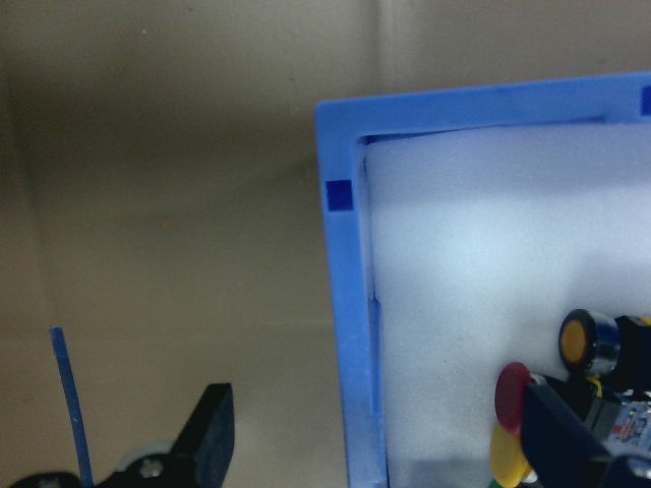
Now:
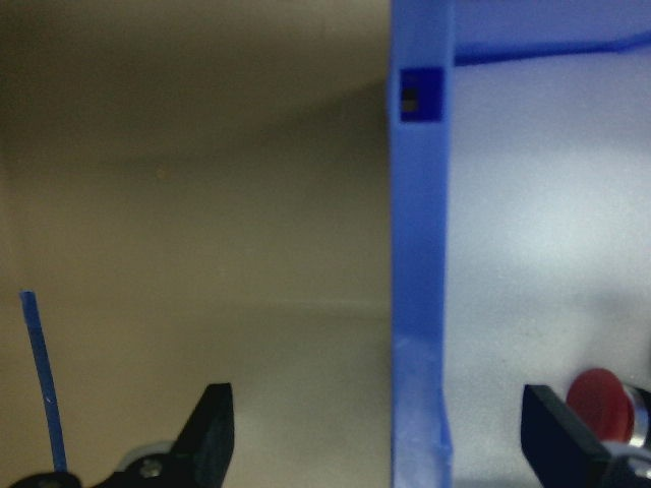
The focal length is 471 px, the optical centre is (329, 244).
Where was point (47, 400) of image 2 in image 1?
[74, 419]
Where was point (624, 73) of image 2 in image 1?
[511, 140]
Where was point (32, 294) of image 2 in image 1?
[60, 329]
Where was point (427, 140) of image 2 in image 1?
[345, 220]
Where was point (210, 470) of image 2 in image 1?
on the gripper
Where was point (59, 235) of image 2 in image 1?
[84, 281]
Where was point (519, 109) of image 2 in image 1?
[438, 169]
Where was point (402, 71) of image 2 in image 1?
[326, 181]
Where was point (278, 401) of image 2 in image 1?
[269, 407]
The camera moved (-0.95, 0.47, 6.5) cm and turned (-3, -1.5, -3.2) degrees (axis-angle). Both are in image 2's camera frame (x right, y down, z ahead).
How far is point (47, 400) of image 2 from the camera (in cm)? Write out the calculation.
In image 1: (74, 419)
Lens distortion: small
Without the rotation = (74, 419) rotated by (3, 1.5, 3.2) degrees = (85, 376)
Parallax in x = 85 - 47 = 38 px
Pixels from centre = 85 - 329 = -244 px
Depth = (focal length * move right - pixels from centre * move ahead) / parallax = (471 * (-0.95) - (-244) * 6.5) / 38 = (-447.45 - (-1586)) / 38 = 1138.55 / 38 = 30.0 cm
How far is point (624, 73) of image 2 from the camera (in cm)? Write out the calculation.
In image 1: (511, 140)
Lens distortion: small
Without the rotation = (511, 140) rotated by (3, 1.5, 3.2) degrees = (534, 124)
Parallax in x = 534 - 624 = -90 px
Pixels from centre = 534 - 329 = 205 px
Depth = (focal length * move right - pixels from centre * move ahead) / parallax = (471 * (-0.95) - 205 * 6.5) / (-90) = (-447.45 - 1332.5) / (-90) = -1779.95 / (-90) = 19.8 cm
